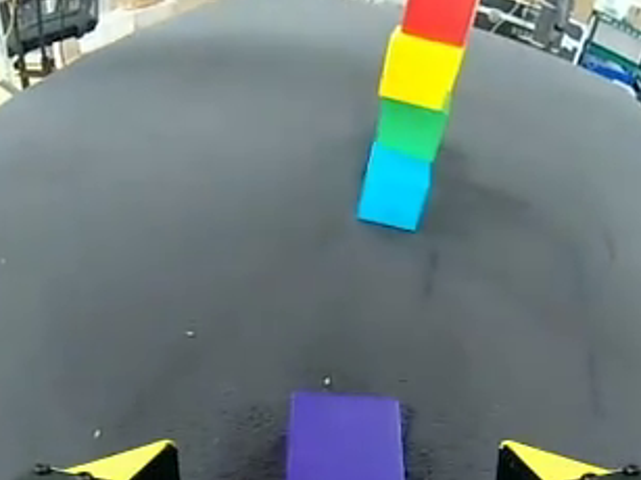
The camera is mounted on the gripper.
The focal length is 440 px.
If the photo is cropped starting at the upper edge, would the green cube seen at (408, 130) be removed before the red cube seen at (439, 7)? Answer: no
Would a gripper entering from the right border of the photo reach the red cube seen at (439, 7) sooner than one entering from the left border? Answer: yes
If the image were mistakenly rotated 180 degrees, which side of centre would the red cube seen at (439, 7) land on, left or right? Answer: left
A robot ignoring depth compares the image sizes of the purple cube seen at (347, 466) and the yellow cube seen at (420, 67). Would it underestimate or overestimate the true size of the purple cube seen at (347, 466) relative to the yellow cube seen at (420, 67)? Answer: overestimate
